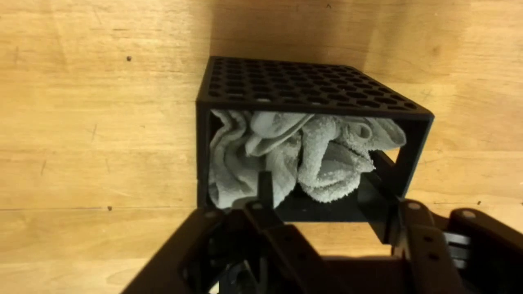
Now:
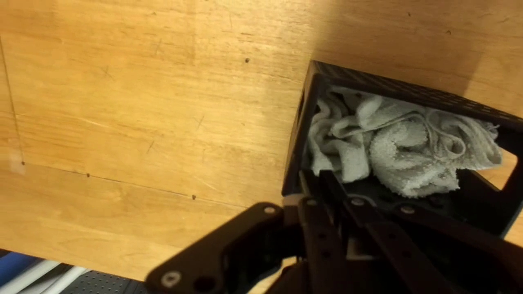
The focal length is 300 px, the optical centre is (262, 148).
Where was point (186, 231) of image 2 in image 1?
[111, 243]
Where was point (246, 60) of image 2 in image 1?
[128, 58]
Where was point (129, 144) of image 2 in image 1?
[17, 169]
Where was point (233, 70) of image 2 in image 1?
[116, 70]
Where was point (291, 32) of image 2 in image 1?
[170, 22]
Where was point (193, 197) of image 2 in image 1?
[109, 208]
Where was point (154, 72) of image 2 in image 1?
[21, 85]
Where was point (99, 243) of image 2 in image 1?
[16, 275]
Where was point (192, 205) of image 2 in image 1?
[110, 216]
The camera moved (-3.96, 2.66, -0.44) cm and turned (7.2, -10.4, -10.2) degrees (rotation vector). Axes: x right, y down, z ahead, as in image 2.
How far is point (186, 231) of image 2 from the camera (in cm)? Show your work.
Match in image 1: (111, 243)
Lens distortion: small
Corrected for the turn = (111, 243) rotated by (-7.2, 10.4, 10.2) degrees = (153, 254)
Disparity in x = 153 - 186 = -33 px
Pixels from centre = 153 - 262 = -109 px
Depth = (focal length * move right - pixels from centre * move ahead) / disparity = (300 * (-3.96) - (-109) * (-0.44)) / (-33) = (-1188 - 47.96) / (-33) = -1235.96 / (-33) = 37.5 cm
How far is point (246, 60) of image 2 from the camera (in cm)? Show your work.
Match in image 1: (128, 58)
Lens distortion: small
Corrected for the turn = (128, 58) rotated by (-7.2, 10.4, 10.2) degrees = (205, 86)
Disparity in x = 205 - 246 = -41 px
Pixels from centre = 205 - 262 = -57 px
Depth = (focal length * move right - pixels from centre * move ahead) / disparity = (300 * (-3.96) - (-57) * (-0.44)) / (-41) = (-1188 - 25.08) / (-41) = -1213.08 / (-41) = 29.6 cm
